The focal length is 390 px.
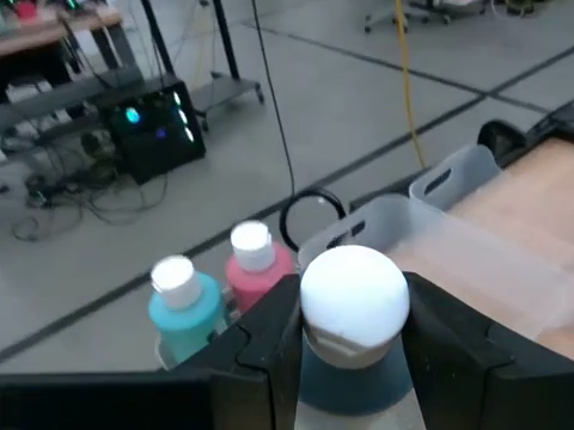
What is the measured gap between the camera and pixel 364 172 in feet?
6.900

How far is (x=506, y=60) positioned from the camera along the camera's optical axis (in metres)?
2.988

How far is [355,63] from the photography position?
132.63 inches

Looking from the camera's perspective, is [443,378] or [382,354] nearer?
[443,378]

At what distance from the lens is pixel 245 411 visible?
5.0cm

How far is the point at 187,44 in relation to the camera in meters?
3.856

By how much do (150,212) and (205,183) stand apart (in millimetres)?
341

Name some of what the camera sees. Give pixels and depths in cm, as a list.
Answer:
- pink-red bottle (252, 265): 27.1 cm
- white cap (354, 299): 9.5 cm
- blue bottle (183, 308): 25.8 cm

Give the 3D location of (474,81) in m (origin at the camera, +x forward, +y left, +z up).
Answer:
(2.780, -1.385, 0.987)

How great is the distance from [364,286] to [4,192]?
3.038m

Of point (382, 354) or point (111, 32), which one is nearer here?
point (382, 354)

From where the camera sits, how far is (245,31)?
4553mm

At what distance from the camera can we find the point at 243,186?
2.181 meters

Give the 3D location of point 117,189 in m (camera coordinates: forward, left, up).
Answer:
(2.359, 1.001, 0.152)

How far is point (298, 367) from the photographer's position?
0.089m

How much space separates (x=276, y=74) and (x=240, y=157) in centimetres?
137.5

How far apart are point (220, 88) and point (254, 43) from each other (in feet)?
5.057

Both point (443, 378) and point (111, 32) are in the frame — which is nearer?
point (443, 378)
